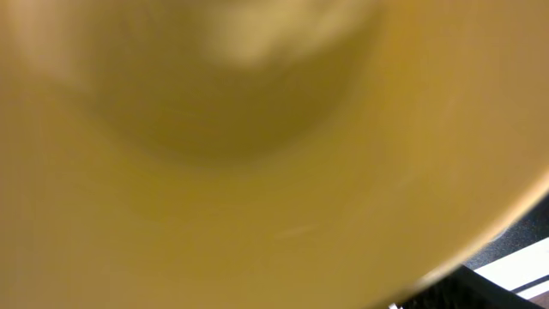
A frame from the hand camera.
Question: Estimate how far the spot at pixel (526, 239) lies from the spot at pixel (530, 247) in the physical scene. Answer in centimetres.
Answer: 0.4 centimetres.

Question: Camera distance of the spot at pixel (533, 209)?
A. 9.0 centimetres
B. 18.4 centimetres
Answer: A. 9.0 centimetres

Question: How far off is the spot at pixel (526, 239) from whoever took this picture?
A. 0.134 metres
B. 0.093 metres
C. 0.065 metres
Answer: B. 0.093 metres

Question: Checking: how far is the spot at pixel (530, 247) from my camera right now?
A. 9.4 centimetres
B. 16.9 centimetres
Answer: A. 9.4 centimetres

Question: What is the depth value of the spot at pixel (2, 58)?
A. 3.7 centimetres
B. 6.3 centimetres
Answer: B. 6.3 centimetres

